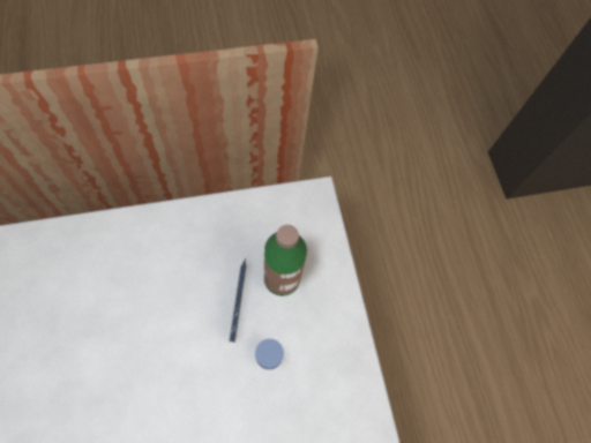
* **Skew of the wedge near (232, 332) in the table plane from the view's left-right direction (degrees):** 84°
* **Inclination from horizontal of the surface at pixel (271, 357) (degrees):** 0°
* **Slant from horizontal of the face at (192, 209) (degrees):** 0°
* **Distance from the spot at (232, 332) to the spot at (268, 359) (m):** 0.068 m
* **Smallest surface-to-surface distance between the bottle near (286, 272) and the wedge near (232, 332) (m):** 0.031 m
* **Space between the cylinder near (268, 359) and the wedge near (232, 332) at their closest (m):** 0.036 m
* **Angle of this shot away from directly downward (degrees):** 24°
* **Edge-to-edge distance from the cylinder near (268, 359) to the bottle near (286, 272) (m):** 0.076 m
